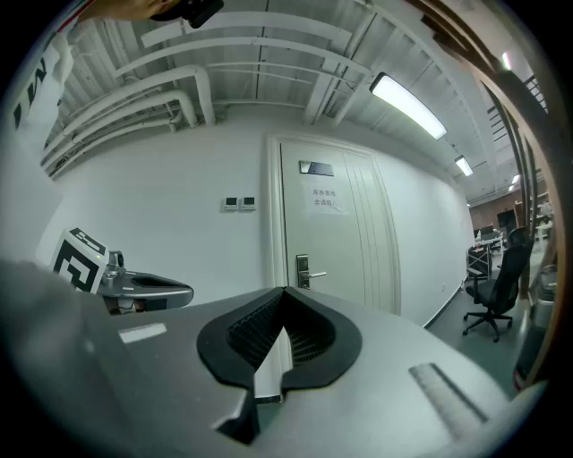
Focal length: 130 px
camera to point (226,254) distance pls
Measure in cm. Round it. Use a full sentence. Point (226,254) has a depth from the camera of 72 cm.
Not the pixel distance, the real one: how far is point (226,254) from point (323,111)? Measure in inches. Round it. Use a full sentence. The direct distance between point (226,254) and point (323,111) works out to 63 in.
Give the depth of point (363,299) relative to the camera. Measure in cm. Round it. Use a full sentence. The range from the camera to point (363,299) is 82 cm.
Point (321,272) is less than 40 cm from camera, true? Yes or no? no
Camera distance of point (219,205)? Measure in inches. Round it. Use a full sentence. Point (219,205) is at a depth of 30 in.
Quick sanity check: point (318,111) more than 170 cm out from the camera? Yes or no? no
